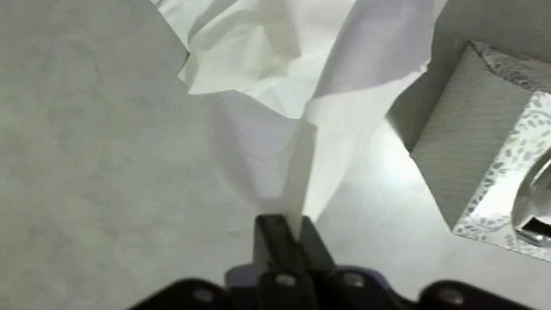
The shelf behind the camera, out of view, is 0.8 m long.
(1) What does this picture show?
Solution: A black gripper holds a thin white sheet of tissue or paper above a plain grey surface, with a patterned box at the right edge.
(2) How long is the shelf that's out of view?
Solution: 0.8 m
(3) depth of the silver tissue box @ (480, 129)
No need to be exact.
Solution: 18 in
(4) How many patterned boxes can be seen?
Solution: There is one patterned box.
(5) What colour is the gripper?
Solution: The gripper is black.
